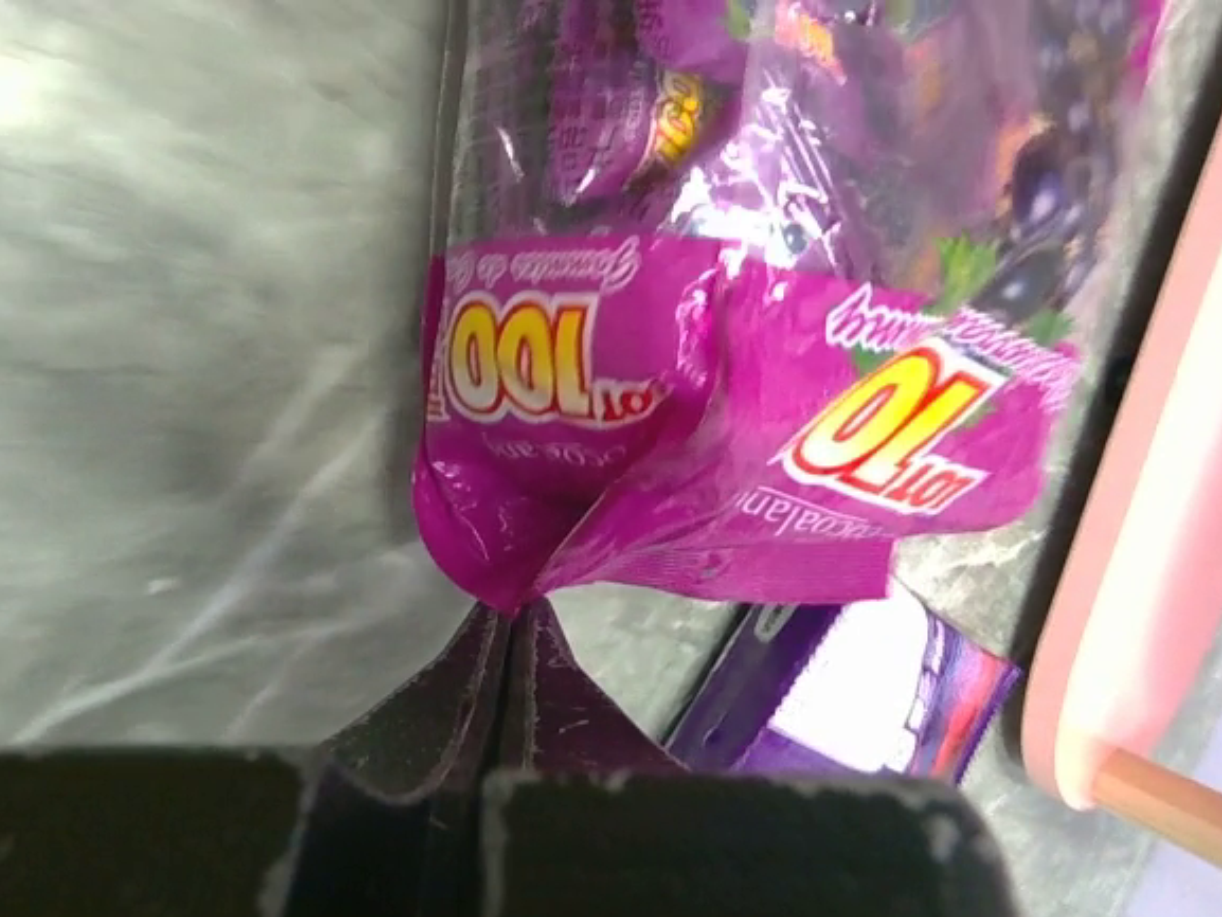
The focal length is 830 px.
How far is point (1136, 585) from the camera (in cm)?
34.2
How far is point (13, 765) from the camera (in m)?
0.034
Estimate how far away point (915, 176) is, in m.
0.114
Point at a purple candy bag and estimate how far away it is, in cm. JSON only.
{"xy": [746, 354], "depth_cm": 10.9}
